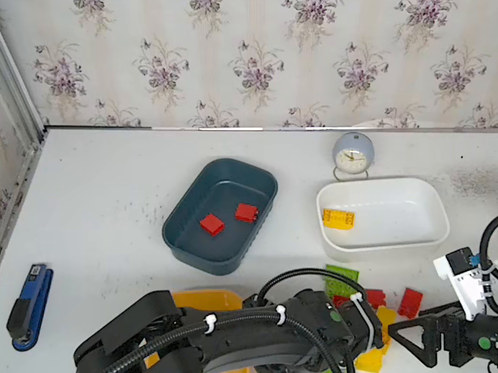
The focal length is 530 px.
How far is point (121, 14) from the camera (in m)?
1.095
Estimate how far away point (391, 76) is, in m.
1.201
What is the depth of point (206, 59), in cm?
116.9
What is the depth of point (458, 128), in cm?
128.7
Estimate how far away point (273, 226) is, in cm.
107.5
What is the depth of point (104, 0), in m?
1.073
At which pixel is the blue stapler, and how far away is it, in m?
(24, 322), 0.885 m
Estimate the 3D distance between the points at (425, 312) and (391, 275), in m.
0.184
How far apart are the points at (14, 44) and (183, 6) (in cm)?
38.3
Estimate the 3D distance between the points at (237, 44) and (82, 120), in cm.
41.8
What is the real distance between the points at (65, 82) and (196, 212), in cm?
44.7
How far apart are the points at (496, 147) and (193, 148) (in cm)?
71.1
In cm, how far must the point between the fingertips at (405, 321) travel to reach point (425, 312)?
4.8
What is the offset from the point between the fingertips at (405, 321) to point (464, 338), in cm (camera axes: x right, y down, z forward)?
5.4, -0.2, -8.9
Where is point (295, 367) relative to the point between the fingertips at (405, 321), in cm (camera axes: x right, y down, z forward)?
-16.5, 4.0, -7.9
